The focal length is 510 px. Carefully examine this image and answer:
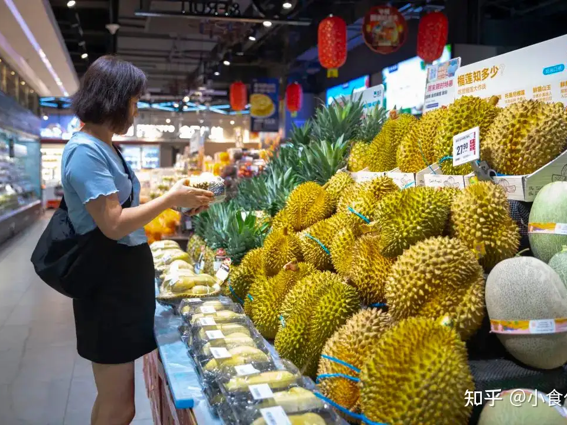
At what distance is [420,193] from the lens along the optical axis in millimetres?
1583

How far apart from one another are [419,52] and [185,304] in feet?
20.4

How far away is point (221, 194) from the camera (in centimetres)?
214

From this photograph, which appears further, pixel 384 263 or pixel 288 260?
pixel 288 260

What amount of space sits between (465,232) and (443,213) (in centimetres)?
9

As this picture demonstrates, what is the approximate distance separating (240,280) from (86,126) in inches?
39.6

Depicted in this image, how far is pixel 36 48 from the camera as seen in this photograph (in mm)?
10067

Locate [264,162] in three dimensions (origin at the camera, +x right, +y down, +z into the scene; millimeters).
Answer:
(-187, -484, 4940)

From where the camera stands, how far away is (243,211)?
318cm

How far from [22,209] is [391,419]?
502 inches

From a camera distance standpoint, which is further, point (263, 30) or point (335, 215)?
point (263, 30)

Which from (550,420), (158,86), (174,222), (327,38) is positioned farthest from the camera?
(158,86)

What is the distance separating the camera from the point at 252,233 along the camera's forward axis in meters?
2.68

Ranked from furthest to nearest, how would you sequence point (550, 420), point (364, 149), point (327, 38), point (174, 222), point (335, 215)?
1. point (327, 38)
2. point (174, 222)
3. point (364, 149)
4. point (335, 215)
5. point (550, 420)

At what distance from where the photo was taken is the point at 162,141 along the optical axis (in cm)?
2276

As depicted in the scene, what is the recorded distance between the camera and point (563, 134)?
63.8 inches

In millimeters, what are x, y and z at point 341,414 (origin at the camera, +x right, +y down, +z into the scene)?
(157, 546, 1378)

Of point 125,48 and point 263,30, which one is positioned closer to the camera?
point 263,30

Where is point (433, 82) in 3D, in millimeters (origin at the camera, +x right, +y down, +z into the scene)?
(743, -644, 2523)

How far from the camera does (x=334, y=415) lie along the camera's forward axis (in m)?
1.26

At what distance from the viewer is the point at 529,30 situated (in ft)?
28.4

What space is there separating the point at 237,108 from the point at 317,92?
375 cm

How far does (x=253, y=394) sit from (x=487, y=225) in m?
0.81
